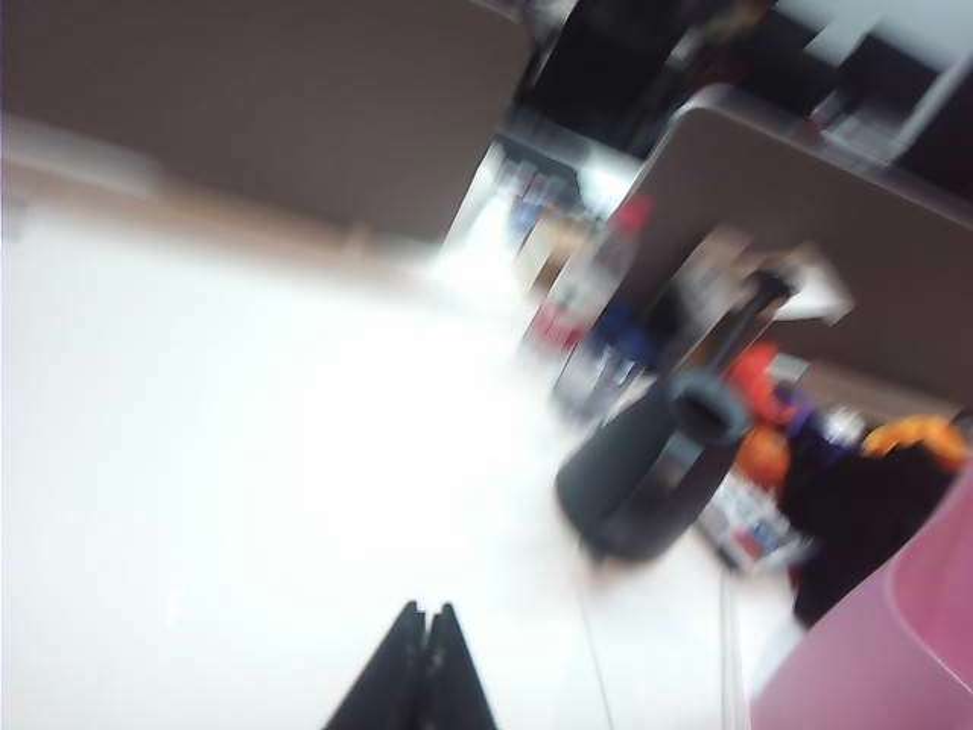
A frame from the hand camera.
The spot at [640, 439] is 13 centimeters above the table.
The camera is 45 centimeters above the table.
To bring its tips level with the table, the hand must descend 37 centimeters.
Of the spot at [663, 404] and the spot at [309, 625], the spot at [309, 625] is lower.
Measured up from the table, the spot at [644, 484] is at 11 centimeters.
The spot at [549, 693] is 0 centimeters above the table.
